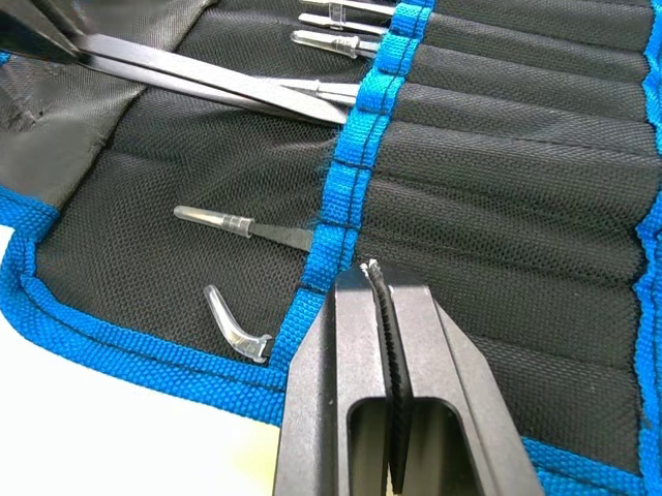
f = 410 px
the point at (57, 235) camera range (cm):
12.6
camera-nearest of the point at (410, 78) and the point at (226, 333):
point at (226, 333)
measured depth of the point at (124, 425) (cm):
10.1
the point at (57, 235) to the point at (596, 277) dist (cm):
15.6
lens-to-point at (596, 277) distance (cm):
10.3
shallower of the point at (584, 62) and the point at (221, 223):
point at (221, 223)
